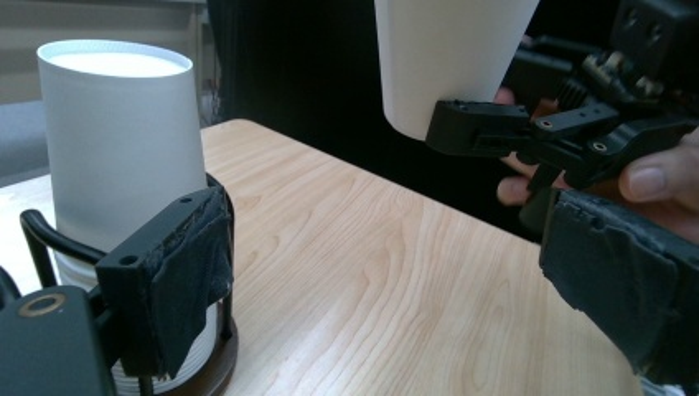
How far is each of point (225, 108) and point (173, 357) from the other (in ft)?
5.13

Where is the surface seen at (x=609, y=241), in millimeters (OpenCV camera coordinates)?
(54, 9, 74)

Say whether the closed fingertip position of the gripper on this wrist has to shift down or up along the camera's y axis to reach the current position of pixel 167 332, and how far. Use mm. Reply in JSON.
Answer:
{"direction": "down", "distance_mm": 18}

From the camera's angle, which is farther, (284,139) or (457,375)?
(284,139)

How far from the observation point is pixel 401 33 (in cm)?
14.5

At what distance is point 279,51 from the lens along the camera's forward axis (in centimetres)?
123.9

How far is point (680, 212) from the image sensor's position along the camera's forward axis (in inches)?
6.94

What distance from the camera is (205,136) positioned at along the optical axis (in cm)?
53.9

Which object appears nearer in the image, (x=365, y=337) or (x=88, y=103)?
(x=88, y=103)

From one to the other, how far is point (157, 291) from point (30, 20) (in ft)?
5.16

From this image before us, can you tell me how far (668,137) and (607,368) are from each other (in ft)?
0.82

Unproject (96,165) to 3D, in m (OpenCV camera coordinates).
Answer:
(-0.099, -0.013, 0.139)

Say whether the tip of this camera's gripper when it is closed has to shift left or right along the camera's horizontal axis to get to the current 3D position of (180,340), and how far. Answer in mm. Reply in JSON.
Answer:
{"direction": "left", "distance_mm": 44}

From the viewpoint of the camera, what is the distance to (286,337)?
0.908ft

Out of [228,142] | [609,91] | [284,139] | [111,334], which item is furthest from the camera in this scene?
[284,139]

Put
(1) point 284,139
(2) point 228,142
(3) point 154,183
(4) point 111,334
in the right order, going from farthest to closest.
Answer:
(1) point 284,139 > (2) point 228,142 > (3) point 154,183 > (4) point 111,334

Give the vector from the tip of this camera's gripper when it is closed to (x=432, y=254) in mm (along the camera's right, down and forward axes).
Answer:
(84, 56, 289)

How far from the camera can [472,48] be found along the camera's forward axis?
140mm

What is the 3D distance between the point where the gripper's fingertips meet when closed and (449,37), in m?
0.08

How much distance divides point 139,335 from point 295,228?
1.081ft

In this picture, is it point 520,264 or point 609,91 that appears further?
point 520,264

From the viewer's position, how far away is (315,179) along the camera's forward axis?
49.7 cm

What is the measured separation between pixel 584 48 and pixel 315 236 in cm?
28.3

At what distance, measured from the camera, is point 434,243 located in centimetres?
42.4

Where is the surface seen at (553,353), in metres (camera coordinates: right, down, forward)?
(0.181, 0.138, 0.315)

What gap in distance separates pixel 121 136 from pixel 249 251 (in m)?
0.23

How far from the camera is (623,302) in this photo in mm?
72
